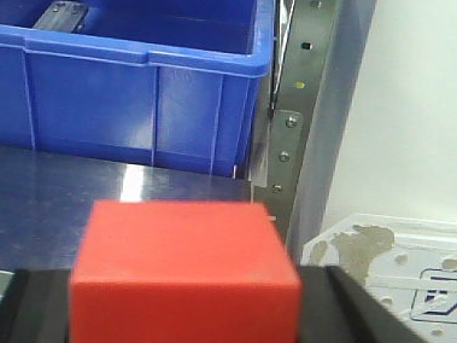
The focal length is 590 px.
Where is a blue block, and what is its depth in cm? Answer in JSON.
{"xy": [153, 85], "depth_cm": 60.0}
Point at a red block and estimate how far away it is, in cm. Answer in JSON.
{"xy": [185, 288], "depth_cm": 8.2}
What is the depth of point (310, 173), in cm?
96.3
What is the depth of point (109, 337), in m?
0.085
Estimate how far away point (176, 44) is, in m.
0.942
